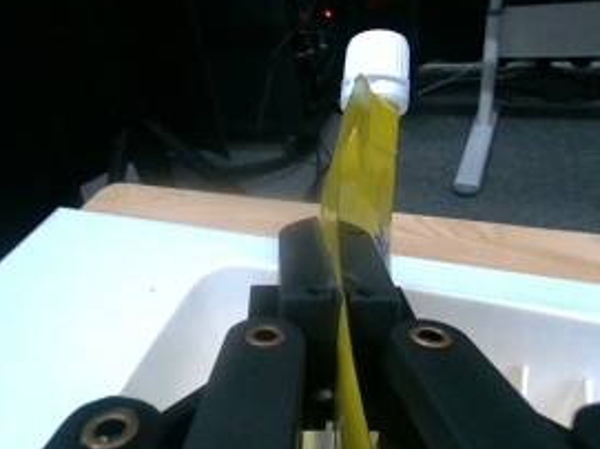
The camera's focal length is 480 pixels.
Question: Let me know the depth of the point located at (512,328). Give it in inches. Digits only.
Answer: 9.0

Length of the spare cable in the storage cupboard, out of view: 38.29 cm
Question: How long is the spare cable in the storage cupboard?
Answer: 38.29 cm

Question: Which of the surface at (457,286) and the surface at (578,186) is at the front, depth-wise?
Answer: surface at (457,286)

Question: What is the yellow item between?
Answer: It is between the two black jaws of the gripper.

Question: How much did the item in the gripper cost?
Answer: The photo doesn't show its price, so I can't tell.

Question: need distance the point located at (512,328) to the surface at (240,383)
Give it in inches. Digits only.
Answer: 7.9

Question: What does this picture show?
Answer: A black gripper holds something thin and yellow with a white ridged cap behind it, above a white surface with a recessed area.

